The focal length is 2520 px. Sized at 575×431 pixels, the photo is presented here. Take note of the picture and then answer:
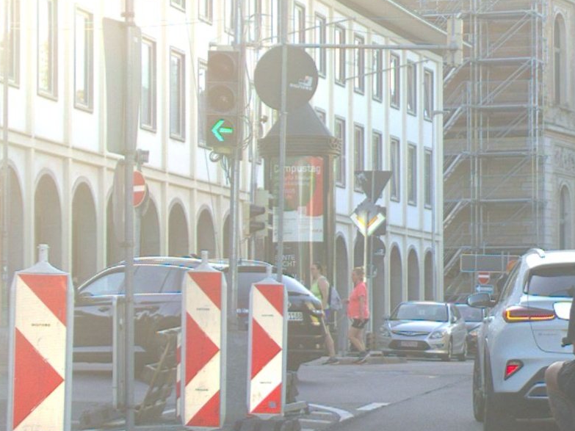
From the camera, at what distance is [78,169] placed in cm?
5244

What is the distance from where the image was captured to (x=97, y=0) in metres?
53.8

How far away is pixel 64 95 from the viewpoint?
51503mm

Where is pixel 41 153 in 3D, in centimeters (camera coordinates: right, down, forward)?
(-486, -122, 5014)

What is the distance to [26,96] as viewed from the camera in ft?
161

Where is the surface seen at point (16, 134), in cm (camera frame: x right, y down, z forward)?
(-512, -152, 4802)

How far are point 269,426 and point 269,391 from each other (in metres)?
0.31

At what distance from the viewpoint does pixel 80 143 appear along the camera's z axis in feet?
171

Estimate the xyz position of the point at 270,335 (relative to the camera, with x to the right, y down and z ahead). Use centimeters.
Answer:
(-13, 91, 1936)

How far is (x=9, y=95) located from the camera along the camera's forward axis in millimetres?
47919

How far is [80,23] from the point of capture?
173ft

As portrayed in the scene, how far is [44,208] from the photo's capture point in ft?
165

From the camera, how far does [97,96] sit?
53.6 meters
